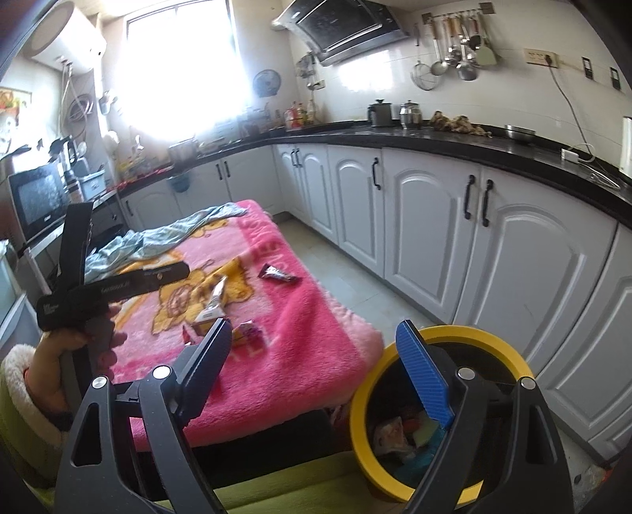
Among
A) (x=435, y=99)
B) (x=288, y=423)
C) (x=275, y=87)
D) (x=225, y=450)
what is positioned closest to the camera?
(x=225, y=450)

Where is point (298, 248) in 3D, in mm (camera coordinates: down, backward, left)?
(-75, -1646, 108)

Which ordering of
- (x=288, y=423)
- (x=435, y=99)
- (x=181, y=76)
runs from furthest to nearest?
1. (x=181, y=76)
2. (x=435, y=99)
3. (x=288, y=423)

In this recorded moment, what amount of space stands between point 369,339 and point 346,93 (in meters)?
1.862

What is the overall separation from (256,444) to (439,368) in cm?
26.1

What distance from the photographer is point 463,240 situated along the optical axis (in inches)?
24.25

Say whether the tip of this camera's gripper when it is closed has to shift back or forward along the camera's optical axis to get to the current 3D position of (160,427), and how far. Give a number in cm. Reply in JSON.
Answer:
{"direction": "back", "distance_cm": 8.2}

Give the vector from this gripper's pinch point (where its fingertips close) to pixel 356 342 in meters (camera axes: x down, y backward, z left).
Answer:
(0.068, -0.160, -0.052)

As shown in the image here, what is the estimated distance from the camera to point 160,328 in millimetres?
348

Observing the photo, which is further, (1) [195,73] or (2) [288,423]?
(1) [195,73]

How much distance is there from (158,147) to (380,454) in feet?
8.036

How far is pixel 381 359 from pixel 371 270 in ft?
3.271

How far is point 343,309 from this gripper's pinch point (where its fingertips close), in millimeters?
231

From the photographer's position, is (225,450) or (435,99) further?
(435,99)

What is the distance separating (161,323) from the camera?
1.181 ft

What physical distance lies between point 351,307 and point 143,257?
0.898 meters

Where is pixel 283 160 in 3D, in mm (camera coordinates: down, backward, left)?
(-727, -1658, 225)

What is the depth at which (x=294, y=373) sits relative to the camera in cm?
25.9

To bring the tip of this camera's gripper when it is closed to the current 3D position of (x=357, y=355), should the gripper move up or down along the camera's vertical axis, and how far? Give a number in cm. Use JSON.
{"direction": "down", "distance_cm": 7.7}

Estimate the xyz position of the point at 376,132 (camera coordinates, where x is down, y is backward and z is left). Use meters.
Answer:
(-0.494, -0.824, -0.241)

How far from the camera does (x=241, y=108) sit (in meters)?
1.919

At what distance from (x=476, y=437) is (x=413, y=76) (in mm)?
1452

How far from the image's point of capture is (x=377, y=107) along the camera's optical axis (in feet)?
3.871

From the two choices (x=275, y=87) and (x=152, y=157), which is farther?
(x=275, y=87)

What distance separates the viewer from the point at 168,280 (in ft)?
0.633

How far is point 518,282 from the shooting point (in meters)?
0.470

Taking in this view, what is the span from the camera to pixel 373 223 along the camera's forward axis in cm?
102.3
